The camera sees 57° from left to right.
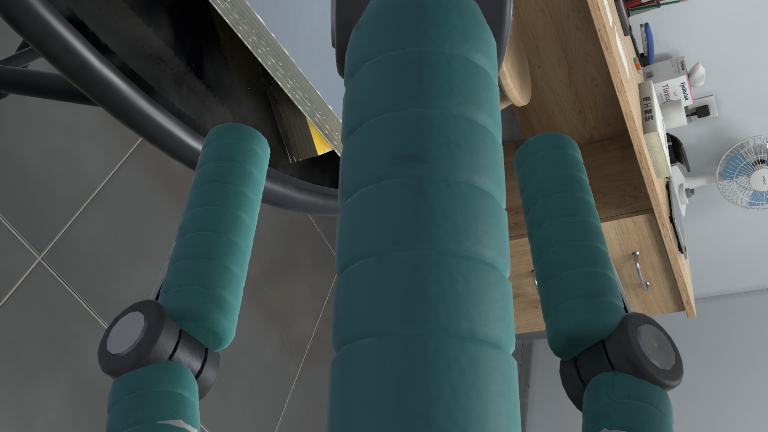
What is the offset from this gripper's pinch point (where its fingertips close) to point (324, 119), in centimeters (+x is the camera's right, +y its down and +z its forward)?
(-3.4, -3.2, 24.9)

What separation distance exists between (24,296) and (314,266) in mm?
758

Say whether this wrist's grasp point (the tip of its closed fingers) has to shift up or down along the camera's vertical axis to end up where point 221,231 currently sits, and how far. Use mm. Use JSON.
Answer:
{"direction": "down", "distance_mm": 22}

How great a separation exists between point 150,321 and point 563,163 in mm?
82

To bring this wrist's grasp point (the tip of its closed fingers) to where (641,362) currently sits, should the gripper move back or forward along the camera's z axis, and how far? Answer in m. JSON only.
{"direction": "back", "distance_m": 0.019}

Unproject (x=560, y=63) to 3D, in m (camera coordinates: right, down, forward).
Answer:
(0.545, -0.471, 2.173)

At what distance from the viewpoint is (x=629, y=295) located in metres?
2.16

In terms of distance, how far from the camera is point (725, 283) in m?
2.79

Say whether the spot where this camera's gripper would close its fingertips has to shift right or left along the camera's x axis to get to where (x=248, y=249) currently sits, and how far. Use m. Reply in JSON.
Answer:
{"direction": "left", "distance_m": 0.027}

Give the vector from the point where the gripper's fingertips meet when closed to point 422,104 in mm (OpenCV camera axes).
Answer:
(1, 11, -75)

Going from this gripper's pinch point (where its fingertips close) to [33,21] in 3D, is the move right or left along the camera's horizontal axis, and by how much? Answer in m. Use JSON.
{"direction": "left", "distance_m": 0.135}

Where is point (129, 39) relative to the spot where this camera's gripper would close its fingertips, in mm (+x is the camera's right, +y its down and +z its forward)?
(-111, -55, 170)

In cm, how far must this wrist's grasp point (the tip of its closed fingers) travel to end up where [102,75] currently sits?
20.1

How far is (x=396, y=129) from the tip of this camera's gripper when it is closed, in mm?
77

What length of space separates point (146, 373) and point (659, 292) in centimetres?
220.8

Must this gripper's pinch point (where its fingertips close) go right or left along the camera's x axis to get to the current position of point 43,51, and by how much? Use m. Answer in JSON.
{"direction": "left", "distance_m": 0.136}

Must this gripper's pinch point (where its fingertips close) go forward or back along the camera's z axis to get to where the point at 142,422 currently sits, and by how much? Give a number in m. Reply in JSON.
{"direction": "back", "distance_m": 0.027}

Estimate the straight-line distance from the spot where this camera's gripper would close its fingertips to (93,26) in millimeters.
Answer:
202

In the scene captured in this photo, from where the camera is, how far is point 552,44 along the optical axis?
7.017ft

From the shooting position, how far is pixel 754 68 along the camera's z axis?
2.21 m
